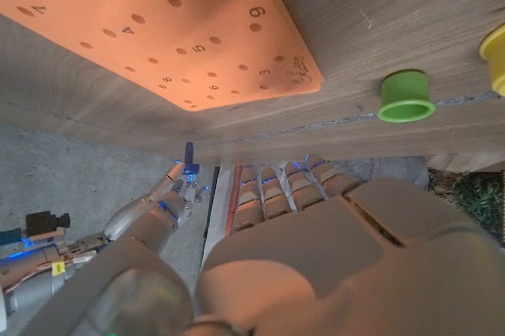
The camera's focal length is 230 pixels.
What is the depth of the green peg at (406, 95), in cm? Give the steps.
Real span ≈ 4.9 cm
Edge pixels: (406, 70), (406, 122)
Span in pixels = 122 − 70 = 52 px
Distance from the camera = focal length × real span / span in pixels = 230 × 4.9 / 52 = 21.7 cm
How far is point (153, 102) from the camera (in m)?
0.347
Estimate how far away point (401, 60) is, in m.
0.203
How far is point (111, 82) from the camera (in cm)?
29.2
